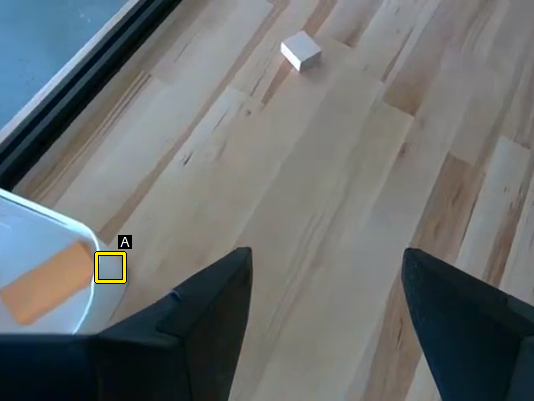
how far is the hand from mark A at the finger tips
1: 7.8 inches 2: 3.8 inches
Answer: 1
